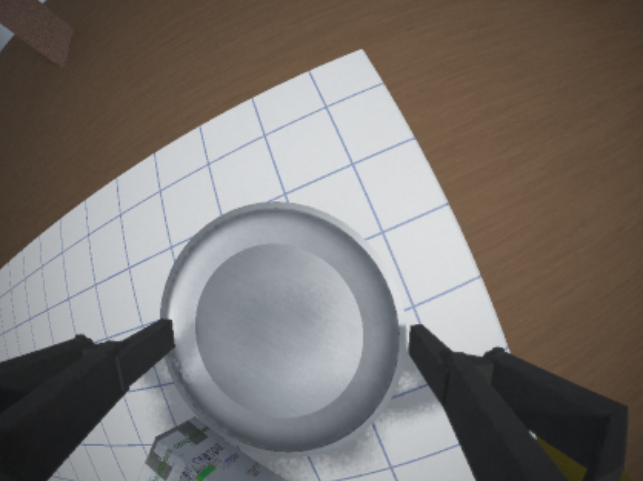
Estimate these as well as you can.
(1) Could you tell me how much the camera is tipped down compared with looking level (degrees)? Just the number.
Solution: 75
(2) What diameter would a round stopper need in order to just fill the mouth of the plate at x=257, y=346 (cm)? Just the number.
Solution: 14
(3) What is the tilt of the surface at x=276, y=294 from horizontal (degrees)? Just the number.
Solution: 0
